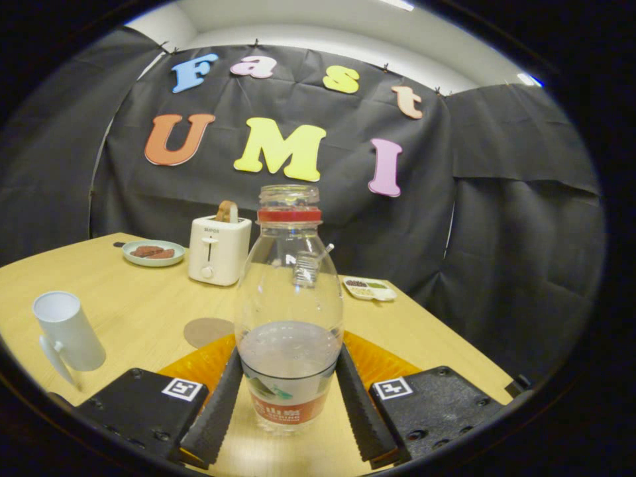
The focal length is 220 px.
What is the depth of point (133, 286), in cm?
34.7
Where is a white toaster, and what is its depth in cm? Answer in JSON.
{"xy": [219, 244], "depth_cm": 43.9}
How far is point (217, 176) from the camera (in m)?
0.76
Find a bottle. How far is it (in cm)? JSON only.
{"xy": [290, 328], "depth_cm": 9.3}
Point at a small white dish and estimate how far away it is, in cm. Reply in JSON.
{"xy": [148, 262], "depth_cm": 46.0}
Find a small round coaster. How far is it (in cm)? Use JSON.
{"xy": [205, 330], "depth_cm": 27.7}
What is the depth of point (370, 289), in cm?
58.0
